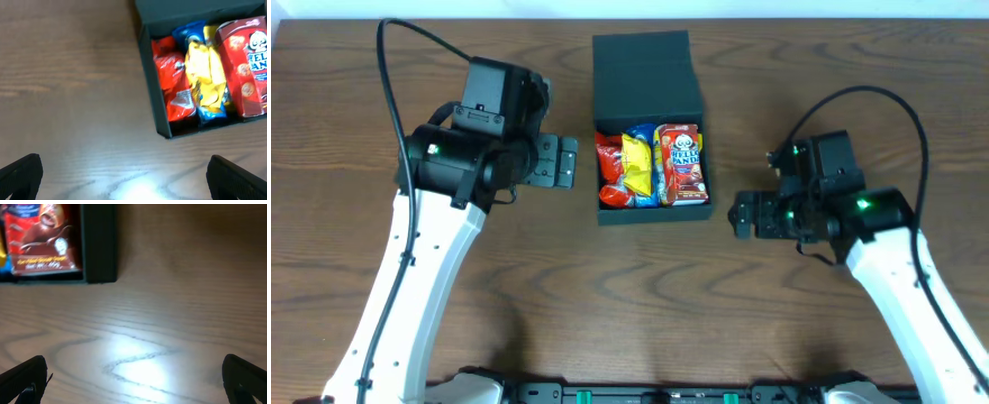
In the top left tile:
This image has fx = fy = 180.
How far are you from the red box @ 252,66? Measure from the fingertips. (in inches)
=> 10.4 in
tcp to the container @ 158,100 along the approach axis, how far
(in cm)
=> 19.3 cm
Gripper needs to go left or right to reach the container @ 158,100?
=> Right
